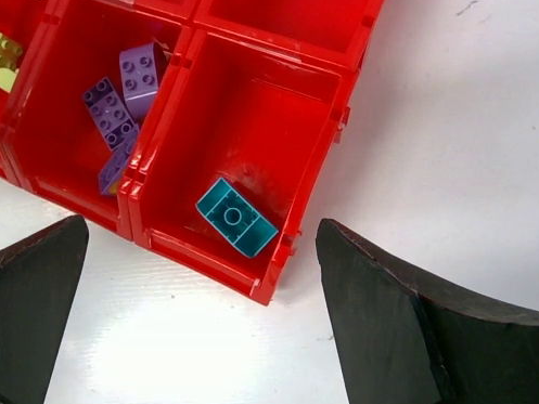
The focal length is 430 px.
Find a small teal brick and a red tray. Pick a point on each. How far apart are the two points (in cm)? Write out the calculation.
Small teal brick: pixel (245, 229), depth ≈ 33.0 cm
Red tray: pixel (262, 7), depth ≈ 37.2 cm
Gap in the image plane ≈ 19.0 cm
Depth gap = 37.2 - 33.0 = 4.2 cm
Total distance = sqrt(gap in the image plane^2 + depth gap^2) = sqrt(19.0^2 + 4.2^2) = 19.5 cm
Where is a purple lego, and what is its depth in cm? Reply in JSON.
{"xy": [108, 112], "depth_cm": 38.1}
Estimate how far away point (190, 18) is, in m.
0.304
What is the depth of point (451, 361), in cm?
6.3
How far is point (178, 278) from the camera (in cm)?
37.4
